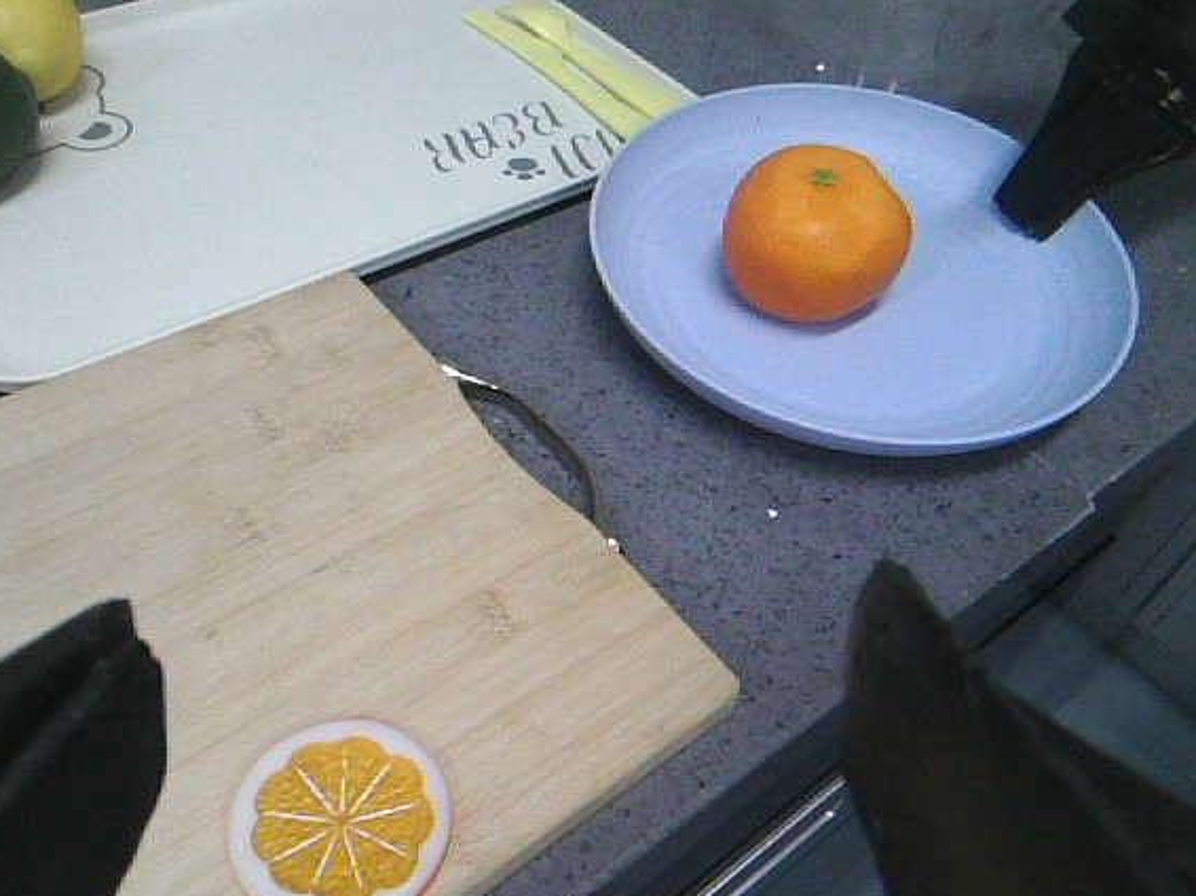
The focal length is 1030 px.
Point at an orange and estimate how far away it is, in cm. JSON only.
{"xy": [816, 235], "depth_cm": 41.6}
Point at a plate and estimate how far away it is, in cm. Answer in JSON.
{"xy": [1000, 330], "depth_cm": 45.3}
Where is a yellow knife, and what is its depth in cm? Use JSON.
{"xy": [512, 34], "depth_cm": 59.8}
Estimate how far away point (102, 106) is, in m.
0.529
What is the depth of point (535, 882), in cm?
28.6
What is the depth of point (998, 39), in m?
0.646
